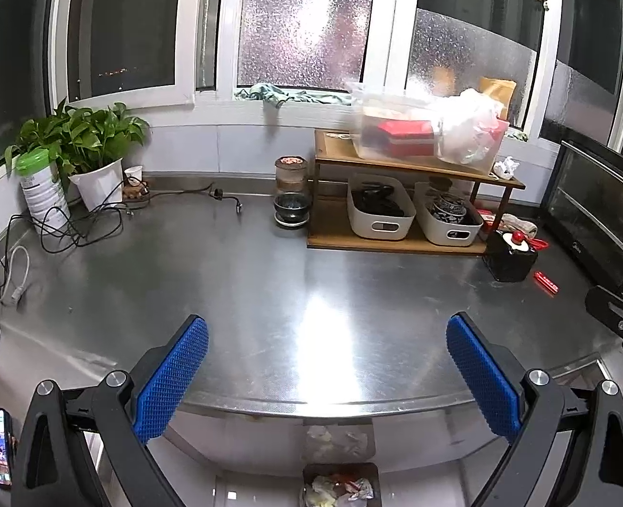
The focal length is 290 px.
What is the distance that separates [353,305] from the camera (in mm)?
481

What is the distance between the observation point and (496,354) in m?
0.079

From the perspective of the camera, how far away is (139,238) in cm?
58.4

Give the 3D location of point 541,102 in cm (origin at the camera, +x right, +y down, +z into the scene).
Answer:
(68.3, -44.0, 58.8)

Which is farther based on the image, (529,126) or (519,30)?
(529,126)

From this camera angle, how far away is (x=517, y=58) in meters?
0.547

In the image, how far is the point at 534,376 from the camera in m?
0.063

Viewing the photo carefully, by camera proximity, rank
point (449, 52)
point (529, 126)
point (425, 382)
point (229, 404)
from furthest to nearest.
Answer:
1. point (529, 126)
2. point (449, 52)
3. point (425, 382)
4. point (229, 404)

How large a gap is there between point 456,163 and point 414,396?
1.422 ft

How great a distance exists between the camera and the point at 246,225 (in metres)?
0.651

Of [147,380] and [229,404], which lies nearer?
[147,380]

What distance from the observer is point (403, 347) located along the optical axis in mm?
414

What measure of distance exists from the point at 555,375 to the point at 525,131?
0.714 m

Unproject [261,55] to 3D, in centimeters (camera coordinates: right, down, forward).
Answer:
(-13.3, -48.6, 60.3)

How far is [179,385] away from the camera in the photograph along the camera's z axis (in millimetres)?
90

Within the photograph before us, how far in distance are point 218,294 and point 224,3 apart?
25.81 inches

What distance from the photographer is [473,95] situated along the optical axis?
1.492 ft

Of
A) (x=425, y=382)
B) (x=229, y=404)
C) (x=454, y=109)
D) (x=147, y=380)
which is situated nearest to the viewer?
(x=147, y=380)

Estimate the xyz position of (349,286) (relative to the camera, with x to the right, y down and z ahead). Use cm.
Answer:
(6.8, 5.9, 51.8)

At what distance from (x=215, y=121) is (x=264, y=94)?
145mm

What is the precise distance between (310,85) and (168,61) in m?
0.381

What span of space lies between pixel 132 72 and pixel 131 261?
0.506 metres
